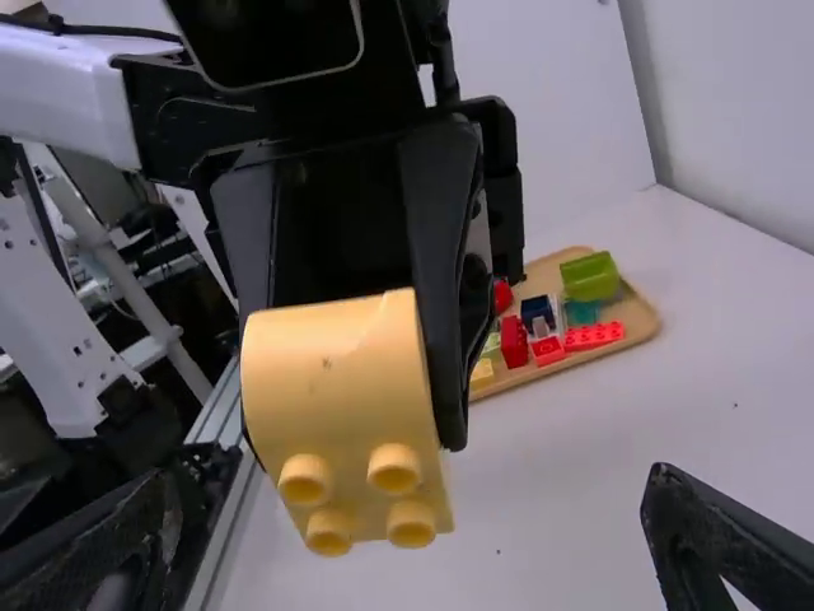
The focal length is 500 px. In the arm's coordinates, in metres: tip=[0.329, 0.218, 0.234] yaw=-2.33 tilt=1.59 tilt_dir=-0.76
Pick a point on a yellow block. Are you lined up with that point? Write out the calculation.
Yellow block: pixel (337, 404)
Spot straight below the gripper: (412, 494)
Gap right in the image ≈ -0.004 m
Gap up in the image ≈ -0.002 m
Image right, in the arm's axes = (cos(yaw), sin(yaw)) = (cos(-2.33), sin(-2.33)) = (-0.688, -0.725)
Image up, in the arm's axes = (-sin(yaw), cos(yaw)) = (0.725, -0.688)
Move = gap right * image right + gap up * image up = -0.004 * (-0.688, -0.725) + (-0.002) * (0.725, -0.688) = (0.001, 0.004) m
Goal = tip + move = (0.329, 0.218) + (0.001, 0.004) = (0.330, 0.222) m
Distance to move = sqrt(0.001^2 + 0.004^2) = 0.004 m
Lined up (within 0.02 m)? 0.004 < 0.02, so yes
